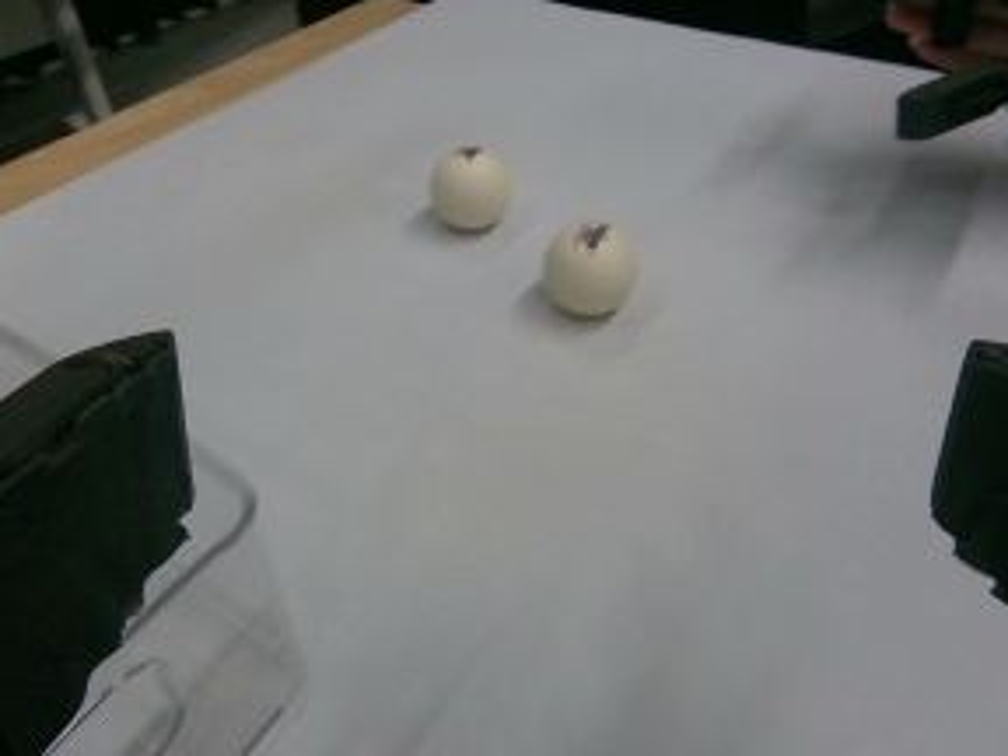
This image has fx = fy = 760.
Question: What's the camera depth reading for the white ball @ (589, 260)? Roughly is fine. Reply in plain English.
Answer: The camera is 31 cm from the white ball @ (589, 260).

Question: Not the length, the width: how wide is the white ball @ (589, 260)? Roughly is fine. Reply in plain English.
Answer: I'd estimate 4 cm.

